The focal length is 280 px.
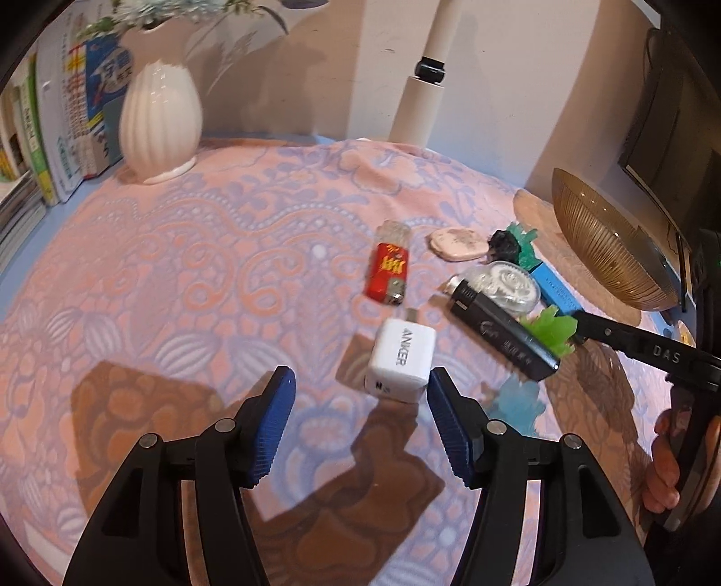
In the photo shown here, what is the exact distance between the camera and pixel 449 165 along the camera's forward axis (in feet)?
0.962

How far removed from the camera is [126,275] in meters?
0.131

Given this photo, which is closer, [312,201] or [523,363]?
[523,363]

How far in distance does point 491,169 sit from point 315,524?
0.497m

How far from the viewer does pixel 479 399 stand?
0.131 metres

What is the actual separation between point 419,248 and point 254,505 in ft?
0.626

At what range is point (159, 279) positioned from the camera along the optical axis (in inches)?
5.37

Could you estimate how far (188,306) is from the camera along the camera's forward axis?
131 mm

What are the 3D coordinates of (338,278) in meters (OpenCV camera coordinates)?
(-0.011, -0.014, 0.167)

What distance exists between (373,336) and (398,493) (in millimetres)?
80

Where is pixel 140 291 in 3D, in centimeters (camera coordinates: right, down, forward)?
(-12.8, -0.5, 12.8)

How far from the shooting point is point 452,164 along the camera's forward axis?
0.979 feet

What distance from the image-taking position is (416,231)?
0.215 metres

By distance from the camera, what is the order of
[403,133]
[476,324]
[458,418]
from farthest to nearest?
[403,133] → [476,324] → [458,418]

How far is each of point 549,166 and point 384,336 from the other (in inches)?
19.25

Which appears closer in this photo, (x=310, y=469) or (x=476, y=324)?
(x=310, y=469)

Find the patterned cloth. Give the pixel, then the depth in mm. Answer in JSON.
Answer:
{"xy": [180, 280], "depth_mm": 140}

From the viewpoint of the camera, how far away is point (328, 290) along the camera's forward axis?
0.159 meters
